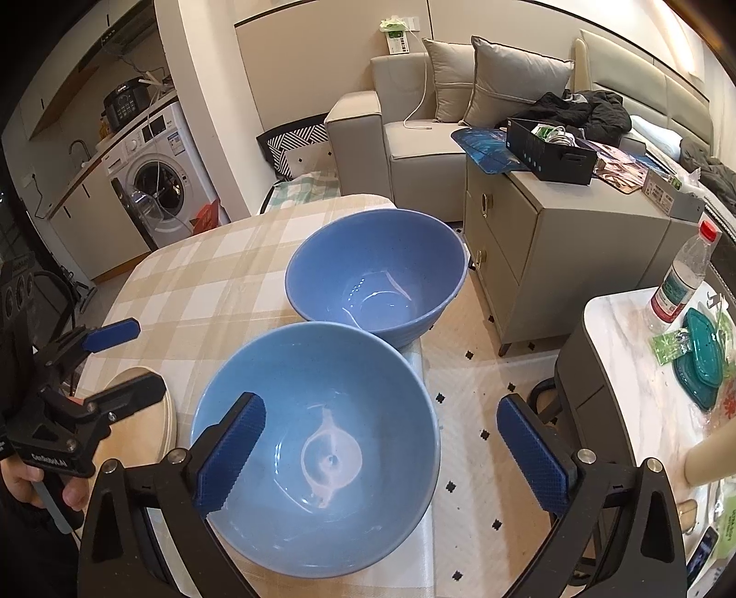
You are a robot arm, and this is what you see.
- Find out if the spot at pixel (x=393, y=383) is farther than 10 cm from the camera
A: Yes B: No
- A
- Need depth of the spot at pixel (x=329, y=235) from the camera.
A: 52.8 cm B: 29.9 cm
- B
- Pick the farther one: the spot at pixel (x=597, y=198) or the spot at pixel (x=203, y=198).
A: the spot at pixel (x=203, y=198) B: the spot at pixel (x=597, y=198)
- A
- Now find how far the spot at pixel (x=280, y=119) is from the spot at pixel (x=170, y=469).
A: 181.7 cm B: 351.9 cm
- A
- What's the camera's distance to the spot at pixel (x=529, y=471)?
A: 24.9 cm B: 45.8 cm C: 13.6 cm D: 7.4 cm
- D
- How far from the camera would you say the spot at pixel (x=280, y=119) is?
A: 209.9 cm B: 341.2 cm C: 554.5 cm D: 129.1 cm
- D
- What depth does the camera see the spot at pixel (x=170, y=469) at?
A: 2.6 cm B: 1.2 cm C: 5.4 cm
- C
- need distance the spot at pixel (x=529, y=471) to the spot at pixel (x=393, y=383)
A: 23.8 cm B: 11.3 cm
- B
